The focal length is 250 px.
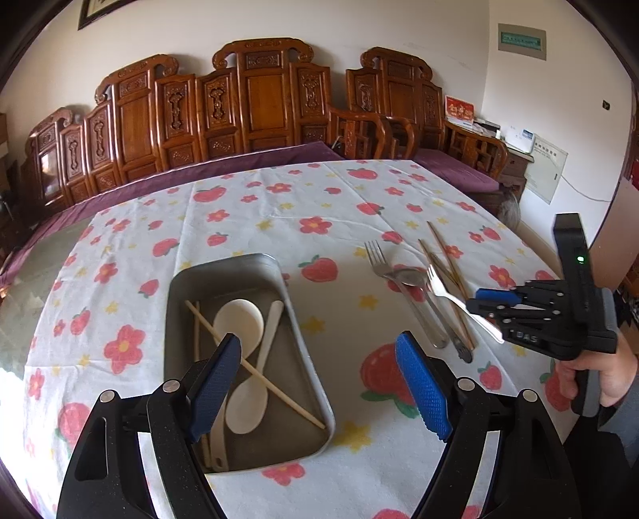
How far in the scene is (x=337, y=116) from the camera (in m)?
1.04

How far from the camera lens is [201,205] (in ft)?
1.51

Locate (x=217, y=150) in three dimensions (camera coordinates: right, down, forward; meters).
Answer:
(-0.513, -0.611, 1.057)

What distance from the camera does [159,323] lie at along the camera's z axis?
0.824ft

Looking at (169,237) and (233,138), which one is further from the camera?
(233,138)

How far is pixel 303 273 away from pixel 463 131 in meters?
1.49

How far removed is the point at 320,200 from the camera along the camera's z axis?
47.5cm

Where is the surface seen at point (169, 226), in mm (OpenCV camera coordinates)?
(-289, -87, 406)

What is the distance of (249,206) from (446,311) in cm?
38.8

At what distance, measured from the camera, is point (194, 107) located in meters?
0.90

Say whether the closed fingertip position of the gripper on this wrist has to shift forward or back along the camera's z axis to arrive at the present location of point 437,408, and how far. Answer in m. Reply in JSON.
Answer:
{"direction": "back", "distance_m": 0.065}

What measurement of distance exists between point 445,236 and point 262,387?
0.39 metres

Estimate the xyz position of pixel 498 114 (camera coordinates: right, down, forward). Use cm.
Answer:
(140.9, -123.3, 123.5)

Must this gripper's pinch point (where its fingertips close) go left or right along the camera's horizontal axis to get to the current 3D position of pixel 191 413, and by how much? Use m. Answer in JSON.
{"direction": "left", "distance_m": 0.041}

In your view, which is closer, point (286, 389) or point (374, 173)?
point (286, 389)

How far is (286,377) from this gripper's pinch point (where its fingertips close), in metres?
0.11

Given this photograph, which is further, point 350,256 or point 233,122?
point 233,122

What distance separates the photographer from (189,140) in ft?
3.19

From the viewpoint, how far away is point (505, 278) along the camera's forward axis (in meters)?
0.33

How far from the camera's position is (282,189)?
1.672ft

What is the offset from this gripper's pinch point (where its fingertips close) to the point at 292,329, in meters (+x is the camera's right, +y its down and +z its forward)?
(-0.027, 0.025, 0.120)

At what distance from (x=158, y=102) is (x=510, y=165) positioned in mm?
2079

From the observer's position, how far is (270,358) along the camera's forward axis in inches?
9.10

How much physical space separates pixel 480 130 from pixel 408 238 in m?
1.64

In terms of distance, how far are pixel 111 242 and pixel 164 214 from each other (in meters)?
0.14

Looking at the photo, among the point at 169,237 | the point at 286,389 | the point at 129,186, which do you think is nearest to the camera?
the point at 286,389

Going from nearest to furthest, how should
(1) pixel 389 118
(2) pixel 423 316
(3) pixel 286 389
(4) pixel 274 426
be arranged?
(4) pixel 274 426
(3) pixel 286 389
(2) pixel 423 316
(1) pixel 389 118
